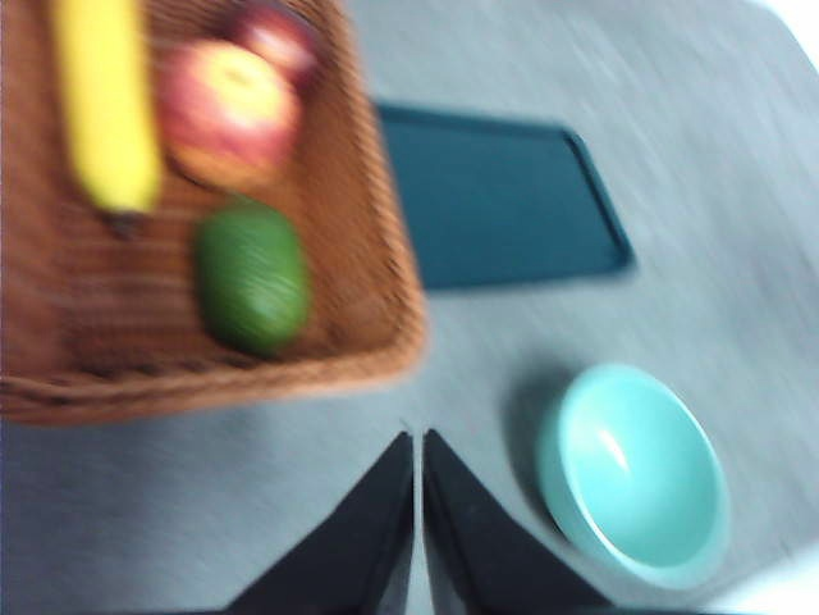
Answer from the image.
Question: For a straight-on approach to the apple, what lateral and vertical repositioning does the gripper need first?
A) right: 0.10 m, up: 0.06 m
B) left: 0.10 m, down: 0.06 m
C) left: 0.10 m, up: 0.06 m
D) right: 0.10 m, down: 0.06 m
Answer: C

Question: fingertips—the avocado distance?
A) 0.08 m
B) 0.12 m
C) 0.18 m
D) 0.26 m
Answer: C

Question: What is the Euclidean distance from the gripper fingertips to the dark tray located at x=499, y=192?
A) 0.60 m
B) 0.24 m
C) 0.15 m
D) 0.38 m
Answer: D

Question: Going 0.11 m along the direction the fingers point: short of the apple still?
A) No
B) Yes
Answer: B

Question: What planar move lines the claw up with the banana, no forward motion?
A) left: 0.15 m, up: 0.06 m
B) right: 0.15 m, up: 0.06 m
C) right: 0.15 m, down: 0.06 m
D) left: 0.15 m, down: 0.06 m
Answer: A

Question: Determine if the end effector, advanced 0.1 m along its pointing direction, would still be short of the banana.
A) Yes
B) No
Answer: A

